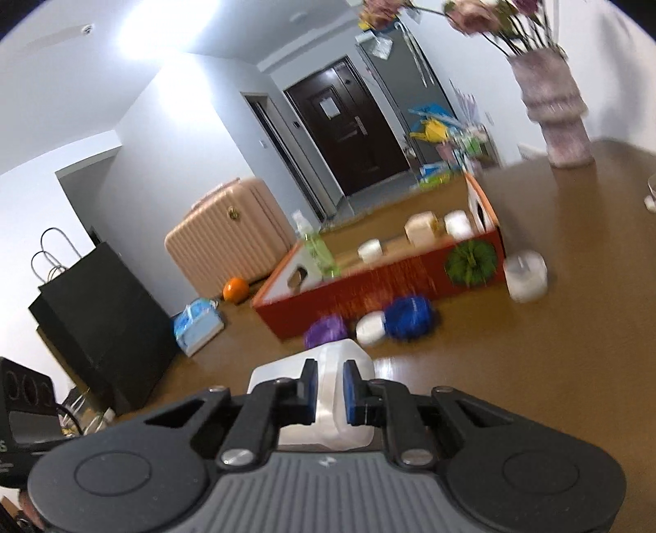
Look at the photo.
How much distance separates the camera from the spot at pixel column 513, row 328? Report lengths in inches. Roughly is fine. 9
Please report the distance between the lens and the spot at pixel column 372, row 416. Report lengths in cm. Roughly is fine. 9
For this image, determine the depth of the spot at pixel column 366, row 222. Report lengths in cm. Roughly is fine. 51
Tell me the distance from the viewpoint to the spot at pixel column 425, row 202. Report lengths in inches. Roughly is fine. 18
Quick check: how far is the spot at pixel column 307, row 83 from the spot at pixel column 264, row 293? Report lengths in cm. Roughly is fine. 459
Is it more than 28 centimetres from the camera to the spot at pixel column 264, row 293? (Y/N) Y
